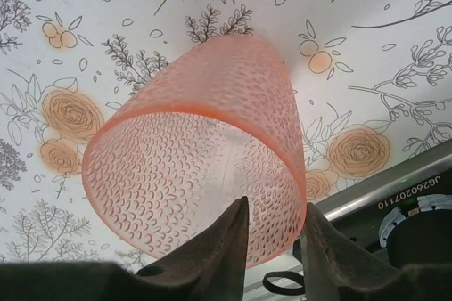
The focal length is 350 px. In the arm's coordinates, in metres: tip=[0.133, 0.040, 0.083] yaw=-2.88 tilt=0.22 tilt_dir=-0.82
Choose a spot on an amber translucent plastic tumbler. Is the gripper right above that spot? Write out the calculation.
Amber translucent plastic tumbler: at (208, 137)
Going straight down, the gripper lands at: (274, 208)
Error right in the picture: about -0.039 m
Error up in the picture: about 0.004 m
Picture right, in the arm's axes = (cos(yaw), sin(yaw)) = (cos(-2.88), sin(-2.88)) = (-0.966, -0.259)
Picture up, in the arm's axes = (-sin(yaw), cos(yaw)) = (0.259, -0.966)
Move = error right * picture right + error up * picture up = -0.039 * (-0.966, -0.259) + 0.004 * (0.259, -0.966) = (0.039, 0.006) m
New position = tip + move = (0.133, 0.040) + (0.039, 0.006) = (0.172, 0.046) m
Length of the move = sqrt(0.039^2 + 0.006^2) = 0.039 m
Lined up (within 0.02 m)? 0.039 >= 0.02, so no
